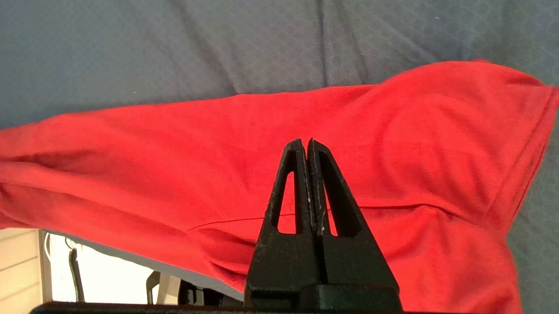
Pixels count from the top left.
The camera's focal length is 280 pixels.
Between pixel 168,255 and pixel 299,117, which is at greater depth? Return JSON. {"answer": "pixel 168,255"}
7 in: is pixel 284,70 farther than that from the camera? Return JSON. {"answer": true}
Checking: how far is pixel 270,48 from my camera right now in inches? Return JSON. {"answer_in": 8.5}
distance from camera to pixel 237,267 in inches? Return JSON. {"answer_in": 8.1}
